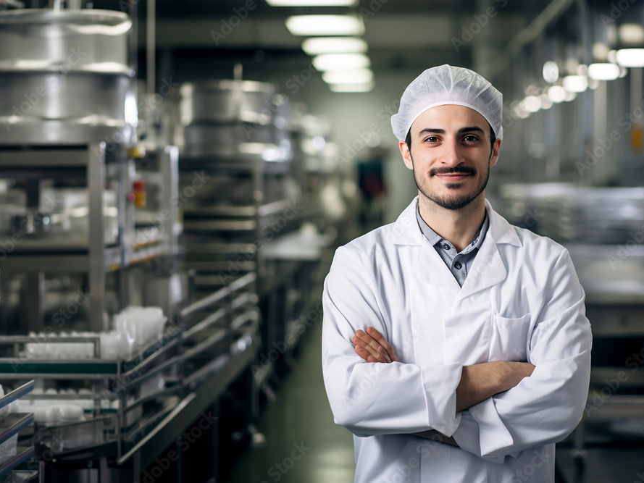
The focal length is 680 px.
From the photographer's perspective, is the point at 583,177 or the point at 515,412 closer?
the point at 515,412

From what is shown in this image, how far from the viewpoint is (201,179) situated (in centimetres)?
456

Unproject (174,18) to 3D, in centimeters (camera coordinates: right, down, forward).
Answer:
(-200, -303, 919)

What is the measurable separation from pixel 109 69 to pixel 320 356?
400 cm

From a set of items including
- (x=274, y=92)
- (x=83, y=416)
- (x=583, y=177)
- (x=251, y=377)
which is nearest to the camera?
(x=83, y=416)

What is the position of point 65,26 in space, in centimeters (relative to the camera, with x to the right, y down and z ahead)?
(-78, -65, 206)

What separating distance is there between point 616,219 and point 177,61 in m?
8.40

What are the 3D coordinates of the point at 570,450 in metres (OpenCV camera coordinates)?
(1.20, 1.01, 3.27)

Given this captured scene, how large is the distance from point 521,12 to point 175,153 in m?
7.02

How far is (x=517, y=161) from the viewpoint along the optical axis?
11383mm

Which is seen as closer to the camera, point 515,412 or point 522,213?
point 515,412

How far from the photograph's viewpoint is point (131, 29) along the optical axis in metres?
2.32

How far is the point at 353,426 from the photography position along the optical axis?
4.34 ft

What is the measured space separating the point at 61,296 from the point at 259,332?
139 cm

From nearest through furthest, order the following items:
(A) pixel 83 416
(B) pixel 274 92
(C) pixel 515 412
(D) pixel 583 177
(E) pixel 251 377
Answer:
1. (C) pixel 515 412
2. (A) pixel 83 416
3. (E) pixel 251 377
4. (B) pixel 274 92
5. (D) pixel 583 177

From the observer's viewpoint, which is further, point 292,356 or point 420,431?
point 292,356

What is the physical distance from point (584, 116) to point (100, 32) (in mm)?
5031

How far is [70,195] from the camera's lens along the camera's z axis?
10.7ft

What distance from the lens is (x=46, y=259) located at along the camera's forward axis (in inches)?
86.8

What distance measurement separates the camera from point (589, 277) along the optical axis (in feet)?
12.2

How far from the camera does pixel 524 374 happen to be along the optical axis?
4.43 feet

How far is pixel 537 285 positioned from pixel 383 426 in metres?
0.43

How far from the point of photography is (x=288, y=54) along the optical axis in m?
10.5
